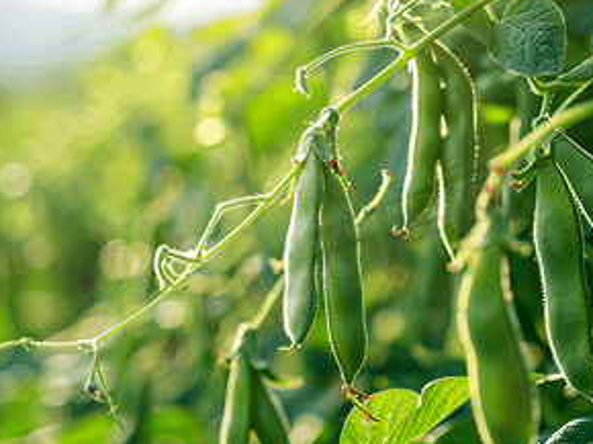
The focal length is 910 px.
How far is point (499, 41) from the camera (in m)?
0.29
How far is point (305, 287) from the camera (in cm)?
29.5
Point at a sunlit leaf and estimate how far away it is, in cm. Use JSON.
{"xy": [393, 426], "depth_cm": 34.6}
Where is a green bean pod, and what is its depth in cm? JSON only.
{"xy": [495, 361], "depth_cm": 29.6}
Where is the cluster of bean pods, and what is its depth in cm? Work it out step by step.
Position in the image: (324, 252)
Edges: (322, 113), (348, 397)
Apparent size = sqrt((348 - 322)^2 + (397 - 113)^2) = 285 px
Real size: about 9.6 cm
Depth = focal length * real size / apparent size = 910 * 9.6 / 285 = 30.7 cm
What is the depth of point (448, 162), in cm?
33.9
